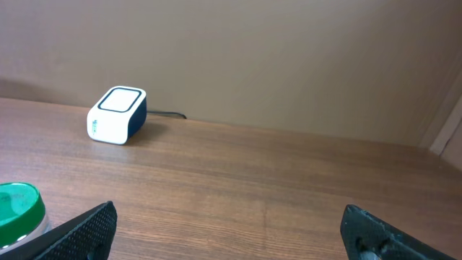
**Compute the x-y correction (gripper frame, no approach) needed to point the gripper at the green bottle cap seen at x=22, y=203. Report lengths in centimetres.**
19.3 centimetres left, 8.1 centimetres down

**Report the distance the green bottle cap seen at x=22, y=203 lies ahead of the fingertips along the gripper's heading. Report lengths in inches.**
3.7 inches

